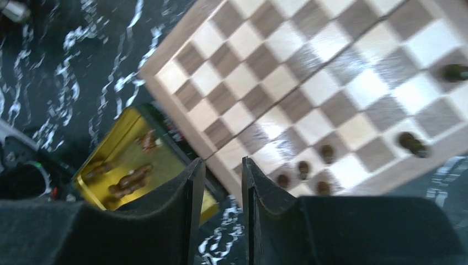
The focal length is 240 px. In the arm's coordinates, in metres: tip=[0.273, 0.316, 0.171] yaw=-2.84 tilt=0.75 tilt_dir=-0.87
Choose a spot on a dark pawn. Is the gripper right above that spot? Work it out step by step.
Dark pawn: at (455, 71)
Spot straight below the gripper: (265, 129)
Error right in the image ≈ 0.165 m
Error up in the image ≈ 0.061 m
Image right, in the arm's axes = (cos(yaw), sin(yaw)) = (cos(-2.84), sin(-2.84)) = (-0.955, -0.297)
Image up, in the arm's axes = (-sin(yaw), cos(yaw)) = (0.297, -0.955)
Move = error right × image right + error up × image up = 0.165 × (-0.955, -0.297) + 0.061 × (0.297, -0.955) = (-0.139, -0.107) m
Target = tip + move = (0.273, 0.316) + (-0.139, -0.107) = (0.134, 0.209) m
Distance to move = √((-0.139)² + (-0.107)²) = 0.175 m
Lined up (within 0.02 m)? 0.175 ≥ 0.02, so no
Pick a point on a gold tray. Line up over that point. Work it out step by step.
Gold tray: at (119, 152)
Spot straight below the gripper: (265, 129)
Error right in the image ≈ -0.229 m
Error up in the image ≈ -0.050 m
Image right, in the arm's axes = (cos(yaw), sin(yaw)) = (cos(-2.84), sin(-2.84)) = (-0.955, -0.297)
Image up, in the arm's axes = (-sin(yaw), cos(yaw)) = (0.297, -0.955)
Move = error right × image right + error up × image up = -0.229 × (-0.955, -0.297) + (-0.050) × (0.297, -0.955) = (0.204, 0.116) m
Target = tip + move = (0.273, 0.316) + (0.204, 0.116) = (0.477, 0.432) m
Distance to move = √(0.204² + 0.116²) = 0.235 m
Lined up before moving (within 0.02 m)? 0.235 ≥ 0.02, so no
